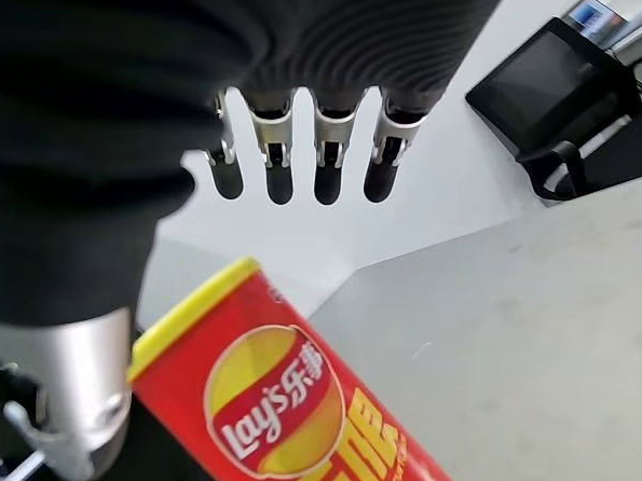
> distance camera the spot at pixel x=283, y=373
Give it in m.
~0.112 meters
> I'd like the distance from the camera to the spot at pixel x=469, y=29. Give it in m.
~0.069 meters
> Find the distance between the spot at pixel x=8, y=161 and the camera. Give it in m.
~0.047 meters
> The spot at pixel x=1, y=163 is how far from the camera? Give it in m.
~0.047 meters
